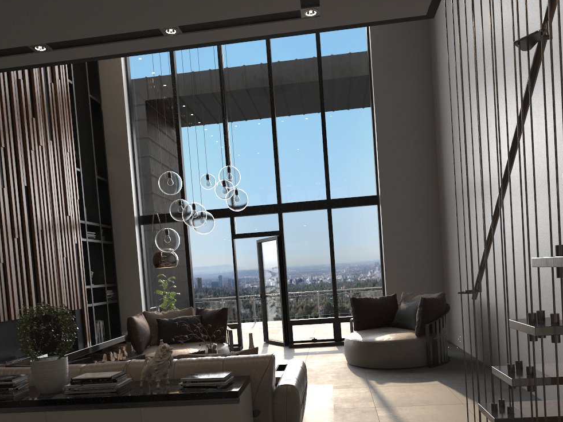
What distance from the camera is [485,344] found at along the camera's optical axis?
605cm

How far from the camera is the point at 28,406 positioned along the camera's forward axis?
109 inches

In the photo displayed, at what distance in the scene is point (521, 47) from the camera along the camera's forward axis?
1.83m

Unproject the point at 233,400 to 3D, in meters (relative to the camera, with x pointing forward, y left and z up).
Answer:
(2.67, 0.27, -1.05)

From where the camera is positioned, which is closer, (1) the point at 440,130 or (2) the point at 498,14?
(2) the point at 498,14

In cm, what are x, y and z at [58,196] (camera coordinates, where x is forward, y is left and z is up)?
(702, 308, 19)

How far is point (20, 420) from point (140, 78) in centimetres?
768

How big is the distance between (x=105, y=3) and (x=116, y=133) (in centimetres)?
695

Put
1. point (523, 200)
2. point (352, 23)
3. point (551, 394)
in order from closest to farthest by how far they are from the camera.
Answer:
point (352, 23) → point (551, 394) → point (523, 200)

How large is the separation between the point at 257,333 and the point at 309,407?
6.38 m

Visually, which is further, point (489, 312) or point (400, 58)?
point (400, 58)

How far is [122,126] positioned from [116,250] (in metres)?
2.17

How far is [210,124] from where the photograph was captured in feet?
30.4

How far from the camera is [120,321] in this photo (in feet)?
28.7

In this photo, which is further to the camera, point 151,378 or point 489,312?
point 151,378

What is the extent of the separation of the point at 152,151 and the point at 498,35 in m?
6.00

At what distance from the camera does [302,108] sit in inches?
359

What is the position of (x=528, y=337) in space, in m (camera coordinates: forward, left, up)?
(1.68, -0.85, -0.43)

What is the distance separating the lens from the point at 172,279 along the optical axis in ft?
29.7

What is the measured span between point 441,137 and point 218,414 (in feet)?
21.6

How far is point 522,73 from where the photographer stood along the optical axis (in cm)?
482

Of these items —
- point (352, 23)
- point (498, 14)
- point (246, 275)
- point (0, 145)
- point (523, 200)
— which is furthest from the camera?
point (246, 275)

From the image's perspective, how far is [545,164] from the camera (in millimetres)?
4321
